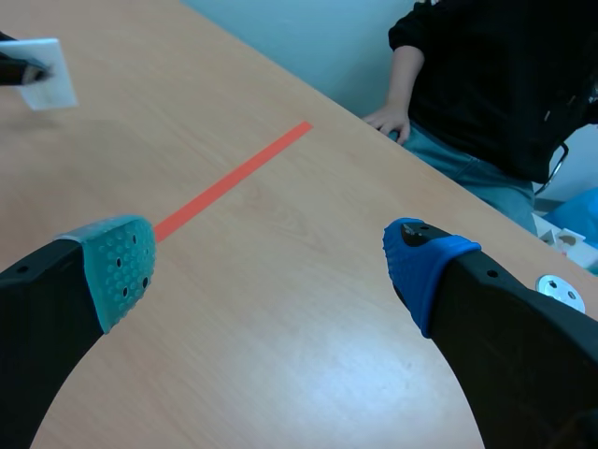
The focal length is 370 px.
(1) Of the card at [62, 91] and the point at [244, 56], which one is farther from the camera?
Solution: The point at [244, 56] lies farther out.
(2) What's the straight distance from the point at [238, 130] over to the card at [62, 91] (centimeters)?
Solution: 22.9 cm
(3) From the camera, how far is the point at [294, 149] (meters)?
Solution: The depth is 0.568 m.
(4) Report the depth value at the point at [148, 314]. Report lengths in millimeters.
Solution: It's roughly 369 mm from the lens.
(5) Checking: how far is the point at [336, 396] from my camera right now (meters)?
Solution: It's roughly 0.372 m from the lens.
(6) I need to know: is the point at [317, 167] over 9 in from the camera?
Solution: yes
